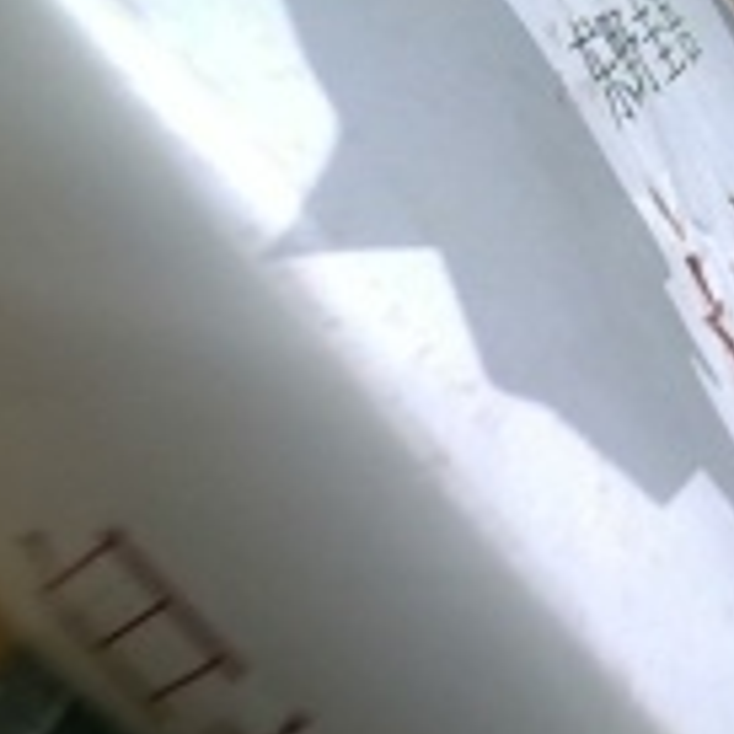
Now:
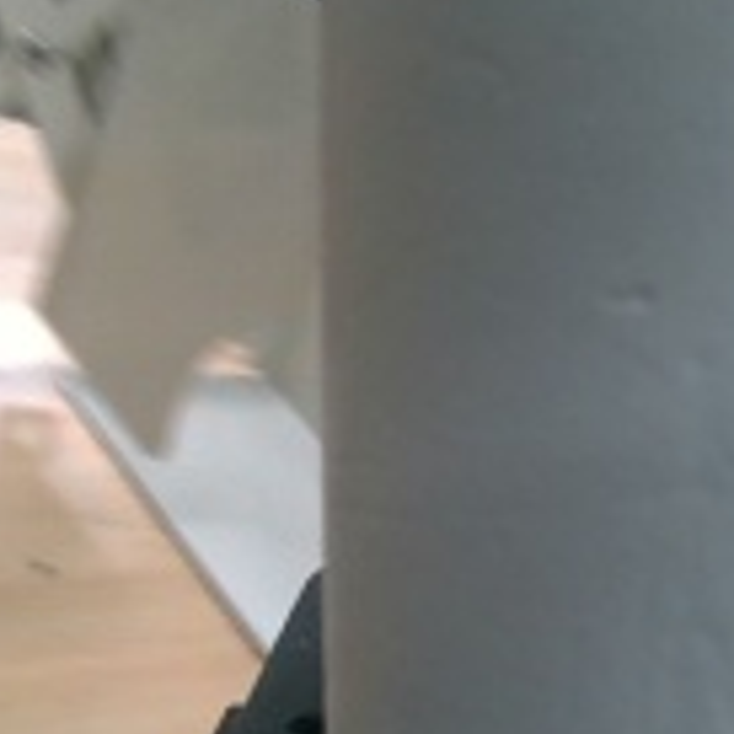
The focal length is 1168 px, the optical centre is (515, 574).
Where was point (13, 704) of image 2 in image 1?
out of view
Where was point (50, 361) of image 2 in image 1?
out of view
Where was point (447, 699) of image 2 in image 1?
moved
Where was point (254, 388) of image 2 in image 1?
out of view
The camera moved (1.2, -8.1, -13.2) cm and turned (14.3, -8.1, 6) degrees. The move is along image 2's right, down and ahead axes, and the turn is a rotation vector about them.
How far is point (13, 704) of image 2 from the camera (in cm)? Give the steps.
In image 1: out of view, so can't triangulate
Depth ≈ 27.4 cm
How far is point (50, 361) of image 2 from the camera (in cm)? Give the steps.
In image 1: out of view, so can't triangulate
Depth ≈ 37.9 cm
